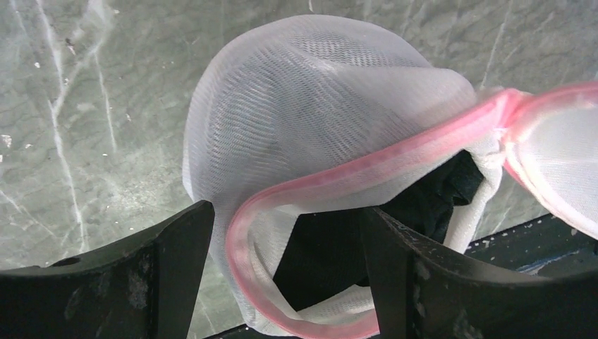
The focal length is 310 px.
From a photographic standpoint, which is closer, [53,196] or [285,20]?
[285,20]

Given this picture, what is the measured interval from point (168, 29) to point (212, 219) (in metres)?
0.111

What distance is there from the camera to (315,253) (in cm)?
17.9

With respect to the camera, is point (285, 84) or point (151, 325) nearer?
point (151, 325)

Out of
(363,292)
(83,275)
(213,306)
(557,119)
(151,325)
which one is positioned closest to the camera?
(83,275)

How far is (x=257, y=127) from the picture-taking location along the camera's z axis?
130mm

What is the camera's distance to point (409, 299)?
83 millimetres

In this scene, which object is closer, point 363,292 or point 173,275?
point 173,275

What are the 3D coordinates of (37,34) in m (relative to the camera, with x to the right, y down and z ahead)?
(-0.137, -0.072, 0.158)

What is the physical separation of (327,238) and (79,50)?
0.173 meters

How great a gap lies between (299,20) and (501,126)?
96 mm

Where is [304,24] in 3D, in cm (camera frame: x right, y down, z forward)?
(0.3, -6.2, 12.7)

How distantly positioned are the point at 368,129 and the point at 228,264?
100mm

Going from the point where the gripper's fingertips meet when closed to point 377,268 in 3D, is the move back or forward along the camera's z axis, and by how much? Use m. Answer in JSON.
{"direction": "back", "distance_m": 0.034}

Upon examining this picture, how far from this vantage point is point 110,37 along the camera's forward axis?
6.53 inches

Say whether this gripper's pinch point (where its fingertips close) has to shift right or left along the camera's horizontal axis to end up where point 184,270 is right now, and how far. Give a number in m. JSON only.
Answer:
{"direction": "left", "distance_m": 0.036}

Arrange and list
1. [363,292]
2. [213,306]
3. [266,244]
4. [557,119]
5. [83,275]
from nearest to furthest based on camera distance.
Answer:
[83,275]
[557,119]
[266,244]
[363,292]
[213,306]

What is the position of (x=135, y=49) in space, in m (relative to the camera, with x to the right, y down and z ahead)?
(-0.092, -0.069, 0.171)

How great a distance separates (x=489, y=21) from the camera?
0.210 m

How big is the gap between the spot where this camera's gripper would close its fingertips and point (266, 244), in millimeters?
27

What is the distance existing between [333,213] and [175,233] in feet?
0.294

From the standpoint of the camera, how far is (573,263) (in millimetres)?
347

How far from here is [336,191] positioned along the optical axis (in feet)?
0.418

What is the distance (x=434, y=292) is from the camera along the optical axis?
69mm

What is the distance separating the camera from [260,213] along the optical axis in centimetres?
14.4

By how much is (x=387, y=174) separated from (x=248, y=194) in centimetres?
6.3

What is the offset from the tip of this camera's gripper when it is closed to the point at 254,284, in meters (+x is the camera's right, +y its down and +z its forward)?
(-0.017, 0.044, 0.015)
